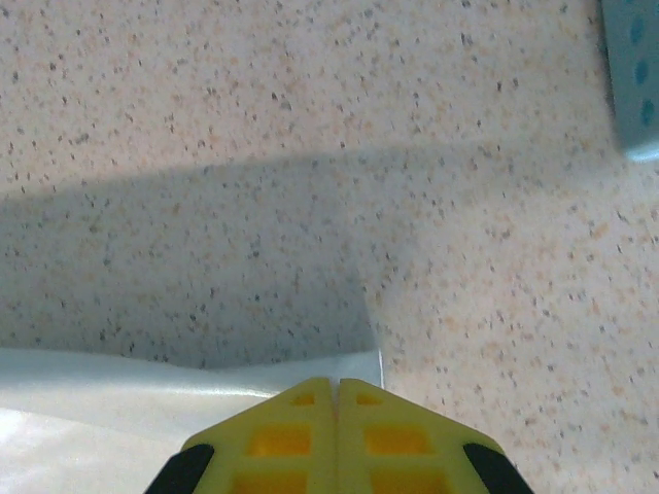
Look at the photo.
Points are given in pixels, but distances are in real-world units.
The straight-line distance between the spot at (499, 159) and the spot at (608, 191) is 47 mm.
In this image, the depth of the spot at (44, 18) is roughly 194 mm.
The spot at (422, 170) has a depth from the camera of 177 mm.
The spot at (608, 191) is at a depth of 169 mm.
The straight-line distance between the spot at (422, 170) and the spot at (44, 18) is 196 mm.
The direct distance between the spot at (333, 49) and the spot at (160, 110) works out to 86 mm.
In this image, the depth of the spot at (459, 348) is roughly 177 mm.
